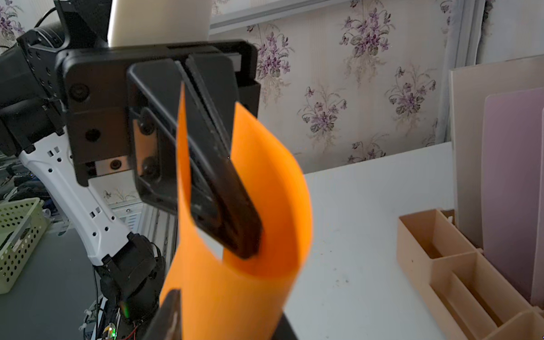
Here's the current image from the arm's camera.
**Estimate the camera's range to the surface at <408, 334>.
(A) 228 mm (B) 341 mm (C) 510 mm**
(C)

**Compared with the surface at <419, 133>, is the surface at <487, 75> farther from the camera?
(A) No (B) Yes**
(A)

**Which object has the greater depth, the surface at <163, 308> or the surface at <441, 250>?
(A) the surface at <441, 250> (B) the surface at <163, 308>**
(A)

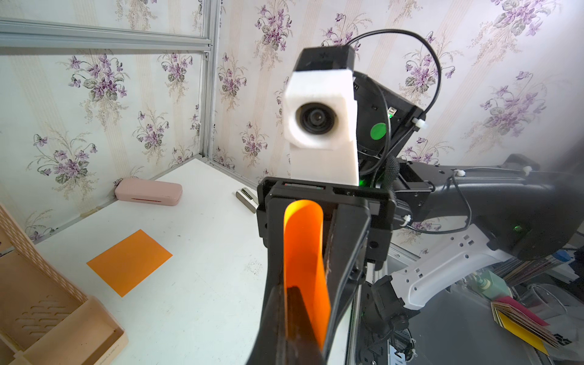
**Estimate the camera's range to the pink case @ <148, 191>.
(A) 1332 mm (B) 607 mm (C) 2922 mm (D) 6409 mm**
(B)

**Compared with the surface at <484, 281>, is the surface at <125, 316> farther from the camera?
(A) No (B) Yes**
(A)

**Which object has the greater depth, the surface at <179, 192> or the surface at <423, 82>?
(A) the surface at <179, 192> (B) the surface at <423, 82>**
(A)

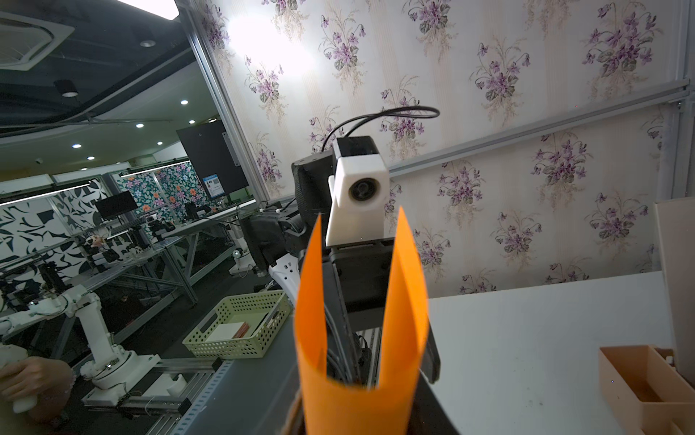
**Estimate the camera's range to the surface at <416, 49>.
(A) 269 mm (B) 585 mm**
(B)

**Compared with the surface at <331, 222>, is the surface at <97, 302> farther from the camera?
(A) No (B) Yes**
(B)

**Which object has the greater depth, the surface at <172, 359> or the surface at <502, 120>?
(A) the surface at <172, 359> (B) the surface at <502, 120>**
(A)

